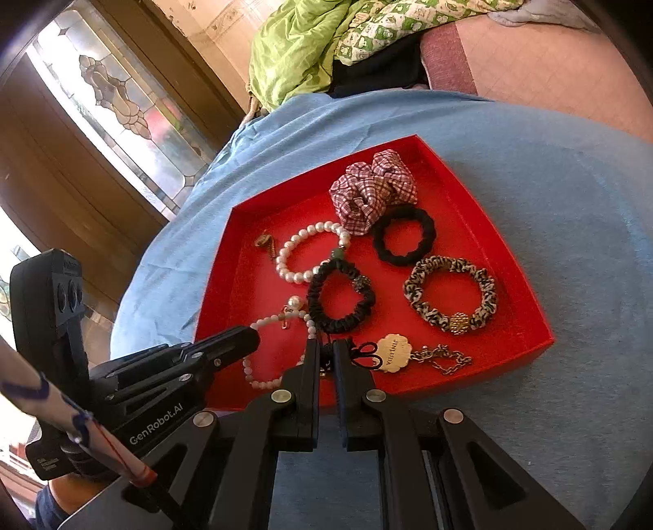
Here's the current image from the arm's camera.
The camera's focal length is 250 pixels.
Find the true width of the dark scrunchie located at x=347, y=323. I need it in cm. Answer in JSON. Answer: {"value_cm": 5}
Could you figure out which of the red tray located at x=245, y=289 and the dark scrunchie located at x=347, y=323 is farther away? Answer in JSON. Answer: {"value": "red tray"}
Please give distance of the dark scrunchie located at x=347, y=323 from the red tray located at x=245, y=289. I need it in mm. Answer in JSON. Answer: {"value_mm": 122}
